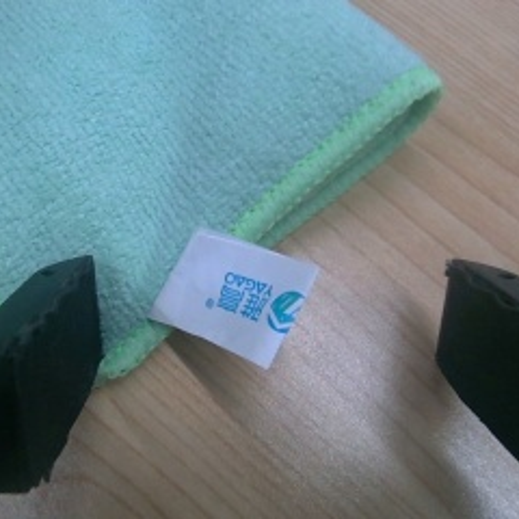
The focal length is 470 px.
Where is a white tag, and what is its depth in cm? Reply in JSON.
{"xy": [234, 295], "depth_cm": 8.8}
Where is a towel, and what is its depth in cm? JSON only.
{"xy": [55, 130], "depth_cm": 10.7}
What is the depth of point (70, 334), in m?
0.077
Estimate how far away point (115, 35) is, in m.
0.119
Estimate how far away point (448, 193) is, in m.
0.122
